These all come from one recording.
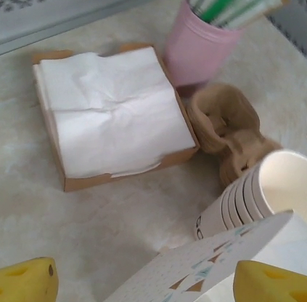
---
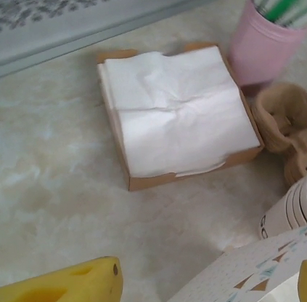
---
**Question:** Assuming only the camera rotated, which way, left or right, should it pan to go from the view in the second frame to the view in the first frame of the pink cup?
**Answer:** Right

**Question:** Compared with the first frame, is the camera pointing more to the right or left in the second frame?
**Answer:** Left

